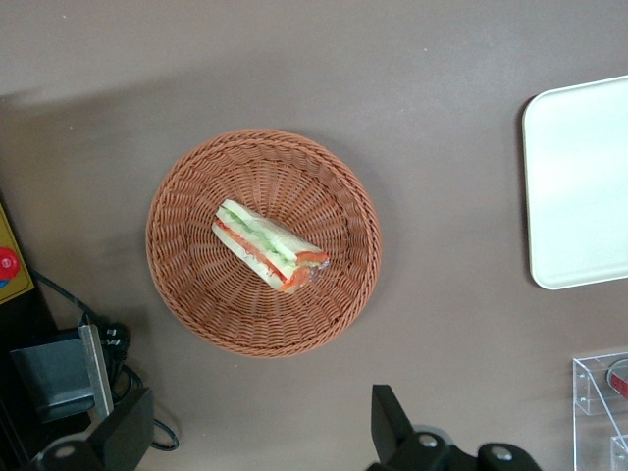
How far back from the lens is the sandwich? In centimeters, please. 42.2
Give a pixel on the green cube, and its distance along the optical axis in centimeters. Not in the image
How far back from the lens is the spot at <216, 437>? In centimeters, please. 60.0
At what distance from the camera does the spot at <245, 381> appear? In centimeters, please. 57.6
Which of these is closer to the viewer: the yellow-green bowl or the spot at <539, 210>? Yellow-green bowl not found
